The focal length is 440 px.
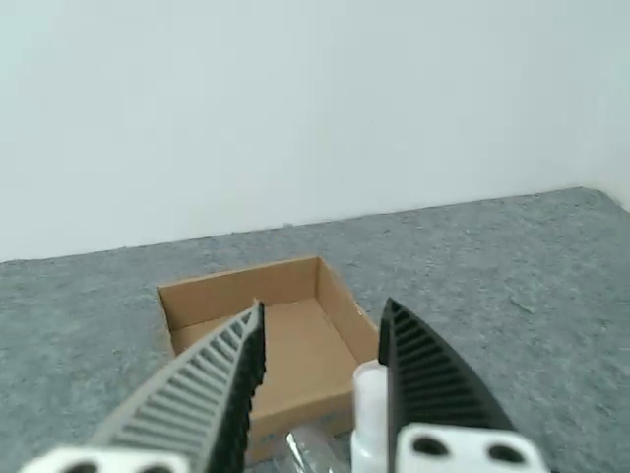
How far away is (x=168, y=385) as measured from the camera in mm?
91

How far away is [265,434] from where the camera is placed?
0.301 metres

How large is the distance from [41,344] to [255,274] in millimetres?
197

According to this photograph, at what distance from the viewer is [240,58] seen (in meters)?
0.439

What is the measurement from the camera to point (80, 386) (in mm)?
365

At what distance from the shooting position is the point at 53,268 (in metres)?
0.472

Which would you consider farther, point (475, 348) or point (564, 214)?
point (564, 214)

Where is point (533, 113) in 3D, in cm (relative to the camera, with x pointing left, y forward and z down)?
(-28.8, 58.5, -16.5)

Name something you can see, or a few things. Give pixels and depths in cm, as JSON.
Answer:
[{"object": "box", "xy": [280, 330], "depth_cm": 41.4}]

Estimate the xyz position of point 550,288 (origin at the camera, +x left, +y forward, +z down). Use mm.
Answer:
(-252, 472, 51)

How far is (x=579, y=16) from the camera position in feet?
1.689

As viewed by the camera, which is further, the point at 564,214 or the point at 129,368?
the point at 564,214

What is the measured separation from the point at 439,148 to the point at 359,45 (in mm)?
179

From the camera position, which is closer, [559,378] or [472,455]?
[472,455]

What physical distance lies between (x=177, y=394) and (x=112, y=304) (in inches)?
15.37

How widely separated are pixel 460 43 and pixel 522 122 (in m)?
0.158

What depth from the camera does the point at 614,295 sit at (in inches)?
18.42

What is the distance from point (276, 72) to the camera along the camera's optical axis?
1.504 feet
